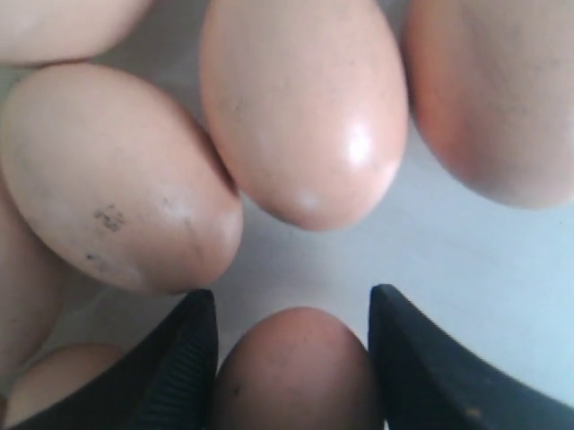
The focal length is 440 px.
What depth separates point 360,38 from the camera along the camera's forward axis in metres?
0.081

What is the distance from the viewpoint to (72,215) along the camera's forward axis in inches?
3.30

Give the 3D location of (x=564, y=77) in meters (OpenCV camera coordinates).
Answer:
(0.048, -0.020, 0.076)

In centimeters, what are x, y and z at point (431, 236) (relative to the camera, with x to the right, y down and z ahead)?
(4.4, 1.2, 13.4)

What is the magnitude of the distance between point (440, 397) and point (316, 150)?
0.045 m

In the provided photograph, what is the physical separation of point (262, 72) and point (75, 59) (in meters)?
0.040

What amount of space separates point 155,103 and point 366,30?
0.043 meters

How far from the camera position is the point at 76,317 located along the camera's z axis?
14.1 cm

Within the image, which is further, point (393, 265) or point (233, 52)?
point (393, 265)

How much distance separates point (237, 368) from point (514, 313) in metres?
0.094

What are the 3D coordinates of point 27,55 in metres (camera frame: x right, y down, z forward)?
(-0.048, -0.027, 0.083)

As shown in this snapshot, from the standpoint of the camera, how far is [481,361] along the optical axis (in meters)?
0.080

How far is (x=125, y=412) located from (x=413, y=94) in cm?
7.9

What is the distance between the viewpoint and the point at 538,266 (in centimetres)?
13.6

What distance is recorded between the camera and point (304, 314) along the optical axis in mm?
100

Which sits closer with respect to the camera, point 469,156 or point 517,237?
point 469,156

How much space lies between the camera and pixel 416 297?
13.8cm

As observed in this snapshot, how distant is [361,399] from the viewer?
8.9 cm

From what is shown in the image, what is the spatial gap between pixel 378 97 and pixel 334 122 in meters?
0.011

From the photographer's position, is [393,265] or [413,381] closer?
[413,381]

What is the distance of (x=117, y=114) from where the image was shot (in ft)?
0.278
